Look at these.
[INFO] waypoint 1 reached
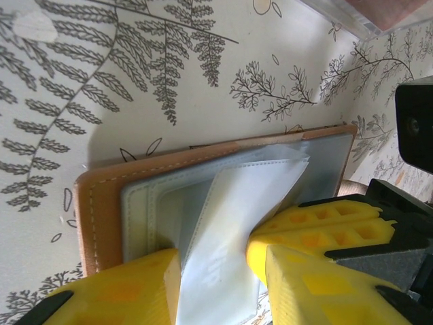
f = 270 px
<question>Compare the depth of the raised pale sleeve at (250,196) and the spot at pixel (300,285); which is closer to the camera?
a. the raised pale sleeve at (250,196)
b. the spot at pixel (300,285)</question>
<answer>b</answer>
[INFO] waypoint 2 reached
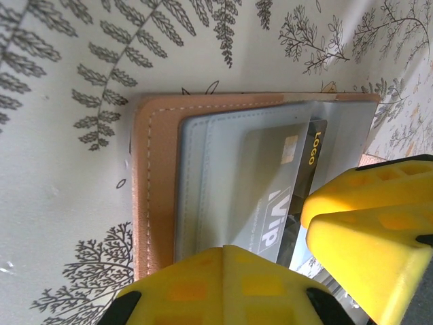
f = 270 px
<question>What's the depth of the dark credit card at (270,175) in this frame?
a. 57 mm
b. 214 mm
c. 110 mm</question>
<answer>c</answer>
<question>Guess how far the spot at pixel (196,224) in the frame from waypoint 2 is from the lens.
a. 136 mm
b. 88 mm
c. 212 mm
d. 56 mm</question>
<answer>b</answer>
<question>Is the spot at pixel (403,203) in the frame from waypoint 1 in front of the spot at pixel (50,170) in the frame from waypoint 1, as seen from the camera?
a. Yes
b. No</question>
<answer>b</answer>
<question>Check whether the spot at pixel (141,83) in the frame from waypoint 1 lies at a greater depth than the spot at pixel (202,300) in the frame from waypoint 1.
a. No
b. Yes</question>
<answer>a</answer>
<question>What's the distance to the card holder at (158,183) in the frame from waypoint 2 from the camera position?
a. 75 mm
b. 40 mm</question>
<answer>a</answer>
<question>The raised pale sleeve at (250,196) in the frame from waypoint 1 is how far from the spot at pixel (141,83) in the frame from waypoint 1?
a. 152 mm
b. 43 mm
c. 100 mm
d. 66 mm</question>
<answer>d</answer>
